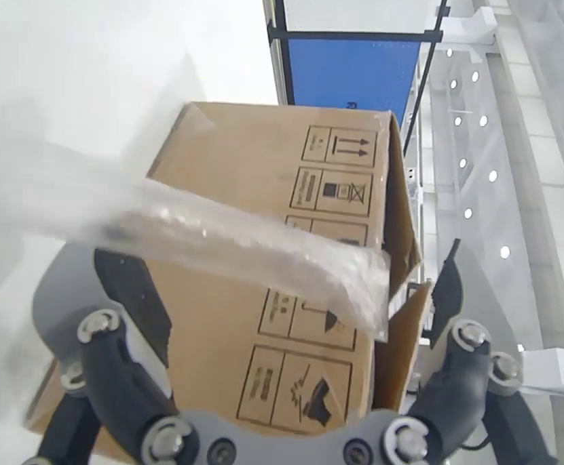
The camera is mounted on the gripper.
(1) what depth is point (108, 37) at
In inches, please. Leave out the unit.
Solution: 7.1
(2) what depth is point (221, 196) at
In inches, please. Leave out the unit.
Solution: 8.4
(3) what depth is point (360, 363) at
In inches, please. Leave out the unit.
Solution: 6.0
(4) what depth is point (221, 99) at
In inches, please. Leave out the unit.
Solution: 13.0
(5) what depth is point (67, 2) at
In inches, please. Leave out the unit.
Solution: 6.0
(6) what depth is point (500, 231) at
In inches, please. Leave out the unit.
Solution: 255.4
